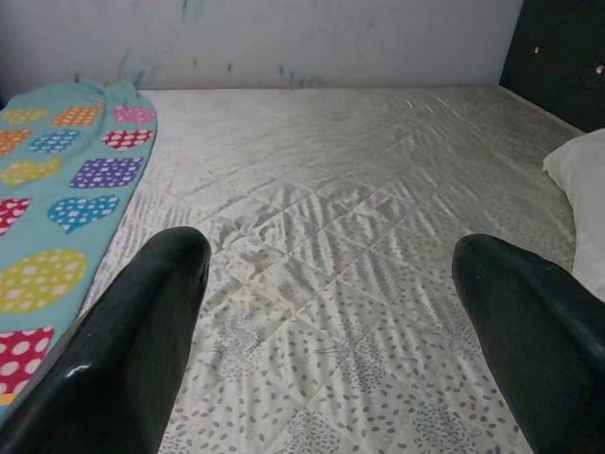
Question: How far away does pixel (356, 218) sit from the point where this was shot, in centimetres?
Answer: About 73.8 centimetres.

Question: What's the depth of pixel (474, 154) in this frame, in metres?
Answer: About 0.989 metres.

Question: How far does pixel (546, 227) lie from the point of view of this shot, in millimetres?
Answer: About 737 millimetres.

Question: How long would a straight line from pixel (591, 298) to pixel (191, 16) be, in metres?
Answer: About 1.439 metres.

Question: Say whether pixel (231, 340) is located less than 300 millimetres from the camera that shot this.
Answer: No.

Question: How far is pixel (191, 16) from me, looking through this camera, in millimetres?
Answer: About 1249 millimetres.

